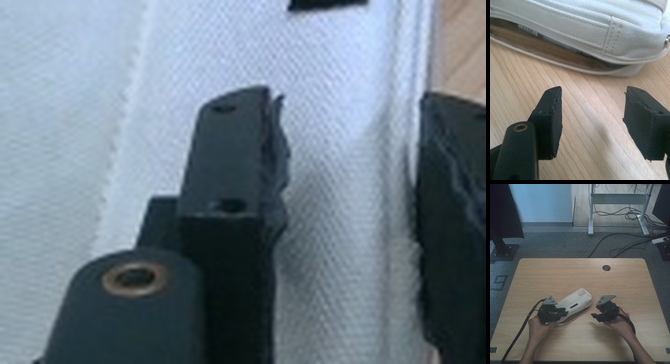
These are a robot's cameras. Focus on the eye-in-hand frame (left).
Q: How far back from the lens is the white pouch located at (x=67, y=101)?
A: The white pouch located at (x=67, y=101) sits about 16.7 centimeters away.
Q: does pixel (x=421, y=336) sit further than 4.8 centimeters away from the lens
(Y/N)
A: Y
Q: Compute the depth of pixel (x=86, y=90) in camera coordinates.
A: I'd say 16.9 centimeters.
Q: Can you tell how far pixel (x=12, y=255) is from the camera?
A: Depth: 15.1 centimeters.
Q: How far from the camera would you say pixel (x=192, y=64) is?
A: Roughly 16.3 centimeters.
